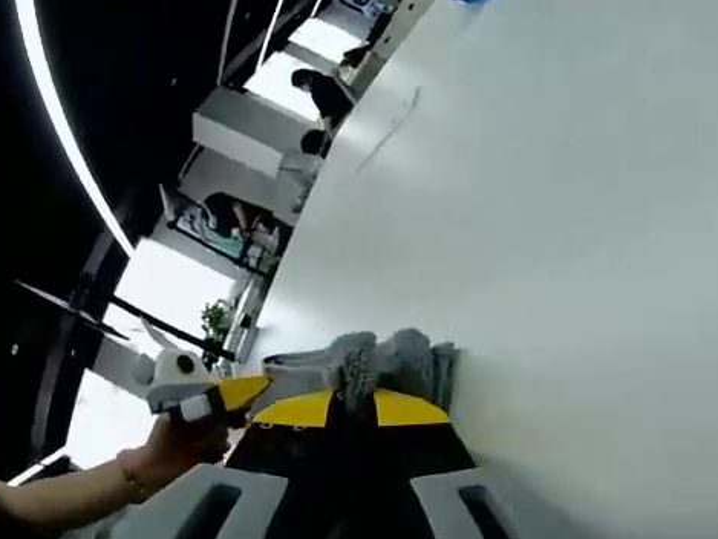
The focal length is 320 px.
Q1. What's the range from the camera to the spot at pixel (x=311, y=77)? Roughly is fine. Write numbers in words.
A1. two thousand one hundred ninety-two millimetres

Q2. Could you estimate how far the spot at pixel (x=565, y=215) is from the camera? Roughly is fine. Write numbers in words.
A2. one hundred seventeen millimetres

Q3. From this vantage point, how far off is the spot at pixel (x=238, y=467)? Roughly is fine. Write numbers in words.
A3. sixty-one millimetres

Q4. Which has the larger distance to the camera, the spot at pixel (x=513, y=201) or the spot at pixel (x=594, y=302)?
A4. the spot at pixel (x=513, y=201)

Q5. For this image, determine the depth of the spot at pixel (x=531, y=51). Roughly is fine. Write numbers in words.
A5. one hundred seventy-two millimetres

Q6. Distance of the spot at pixel (x=381, y=406) from the lens? Roughly is fine. Write numbers in words.
A6. ninety-six millimetres

